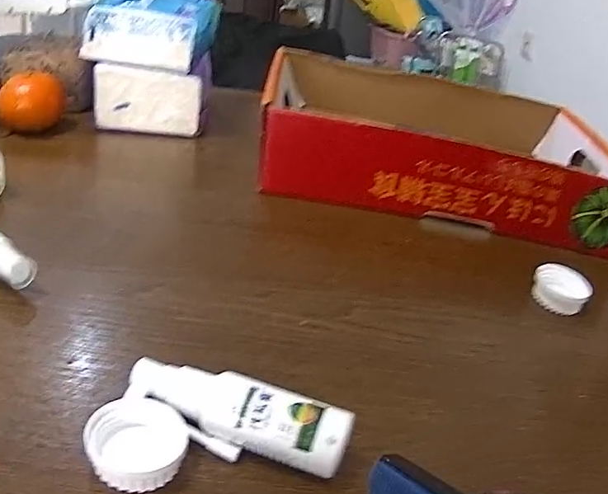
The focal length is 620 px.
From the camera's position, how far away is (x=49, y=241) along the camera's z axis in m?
0.37

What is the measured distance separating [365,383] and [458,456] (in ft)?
0.20

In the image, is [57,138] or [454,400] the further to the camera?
[57,138]

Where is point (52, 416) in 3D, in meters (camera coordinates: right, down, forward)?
(-0.109, 0.074, 0.248)

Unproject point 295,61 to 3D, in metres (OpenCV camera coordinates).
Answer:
(-0.003, -0.197, 0.639)

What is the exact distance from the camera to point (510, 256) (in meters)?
0.46

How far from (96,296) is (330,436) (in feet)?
0.54

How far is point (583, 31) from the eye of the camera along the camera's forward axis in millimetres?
1527

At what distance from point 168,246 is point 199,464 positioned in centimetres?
17.9

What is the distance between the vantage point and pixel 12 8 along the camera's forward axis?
521 millimetres

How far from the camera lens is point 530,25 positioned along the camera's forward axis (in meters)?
1.88

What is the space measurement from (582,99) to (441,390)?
1496 mm

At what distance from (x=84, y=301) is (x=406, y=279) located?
0.20 meters

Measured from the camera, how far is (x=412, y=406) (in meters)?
0.30

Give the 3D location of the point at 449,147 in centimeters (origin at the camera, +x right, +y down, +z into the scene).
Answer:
(10.9, -7.4, 44.8)

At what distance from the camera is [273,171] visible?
465 millimetres

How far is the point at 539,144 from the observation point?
671 millimetres

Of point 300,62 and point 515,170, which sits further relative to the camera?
point 300,62

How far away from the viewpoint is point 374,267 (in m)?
0.41

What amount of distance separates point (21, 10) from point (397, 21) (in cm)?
230.5

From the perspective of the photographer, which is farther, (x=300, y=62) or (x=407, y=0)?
(x=407, y=0)

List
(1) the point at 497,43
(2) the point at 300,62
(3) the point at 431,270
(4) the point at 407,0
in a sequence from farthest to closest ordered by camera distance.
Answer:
(4) the point at 407,0, (1) the point at 497,43, (2) the point at 300,62, (3) the point at 431,270

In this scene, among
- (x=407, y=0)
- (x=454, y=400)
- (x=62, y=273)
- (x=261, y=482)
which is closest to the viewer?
(x=261, y=482)
